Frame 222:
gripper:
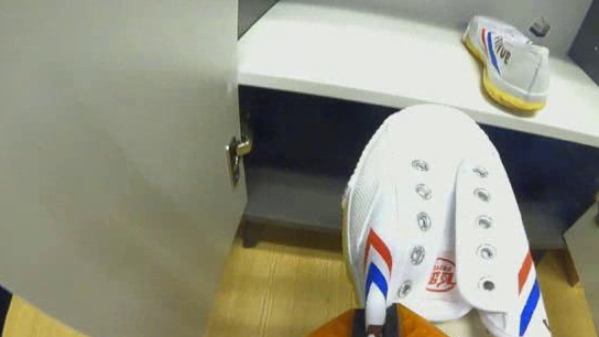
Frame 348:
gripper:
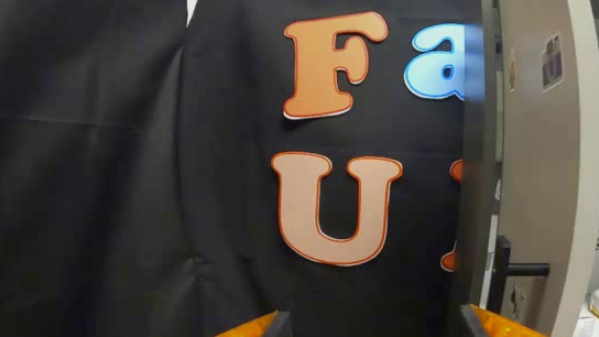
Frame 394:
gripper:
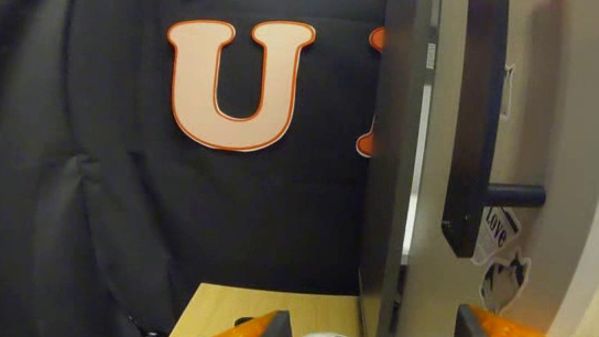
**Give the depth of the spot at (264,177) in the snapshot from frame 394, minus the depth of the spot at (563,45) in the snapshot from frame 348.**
26.4 inches

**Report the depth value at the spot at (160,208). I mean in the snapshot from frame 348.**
37.3 inches

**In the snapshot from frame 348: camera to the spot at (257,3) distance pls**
42.4 inches

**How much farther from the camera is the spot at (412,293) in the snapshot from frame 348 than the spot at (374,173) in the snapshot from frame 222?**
26.4 inches

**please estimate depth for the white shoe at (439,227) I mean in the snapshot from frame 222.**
6.4 inches

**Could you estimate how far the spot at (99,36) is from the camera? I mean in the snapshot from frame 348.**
30.9 inches

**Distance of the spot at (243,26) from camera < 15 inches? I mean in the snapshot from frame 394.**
No

